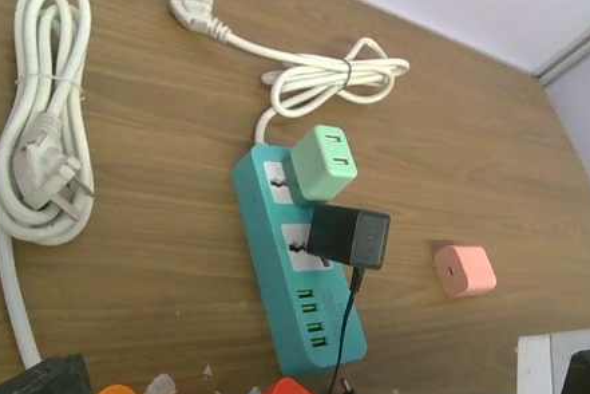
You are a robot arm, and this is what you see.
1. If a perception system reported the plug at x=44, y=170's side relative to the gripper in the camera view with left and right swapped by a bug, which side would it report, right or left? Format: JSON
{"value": "right"}
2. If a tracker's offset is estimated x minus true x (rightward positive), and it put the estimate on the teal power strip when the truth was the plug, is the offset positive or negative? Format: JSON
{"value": "positive"}
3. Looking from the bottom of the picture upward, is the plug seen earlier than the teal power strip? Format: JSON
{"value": "no"}
